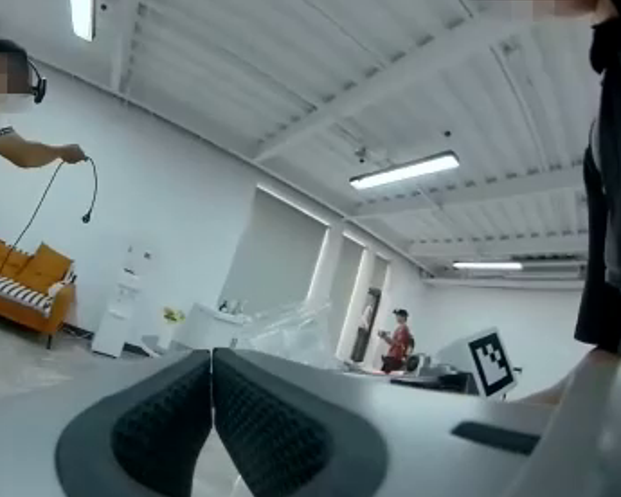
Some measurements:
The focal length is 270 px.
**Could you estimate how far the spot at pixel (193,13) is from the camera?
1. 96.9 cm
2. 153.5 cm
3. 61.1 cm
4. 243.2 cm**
2

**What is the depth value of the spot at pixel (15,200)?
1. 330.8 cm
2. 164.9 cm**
2

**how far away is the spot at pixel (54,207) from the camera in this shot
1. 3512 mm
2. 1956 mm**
2

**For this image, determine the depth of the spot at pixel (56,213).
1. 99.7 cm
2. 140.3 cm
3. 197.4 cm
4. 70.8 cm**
3

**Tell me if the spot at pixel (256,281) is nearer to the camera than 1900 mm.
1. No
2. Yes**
1

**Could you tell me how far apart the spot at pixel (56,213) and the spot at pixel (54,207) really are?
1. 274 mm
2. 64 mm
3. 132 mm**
2

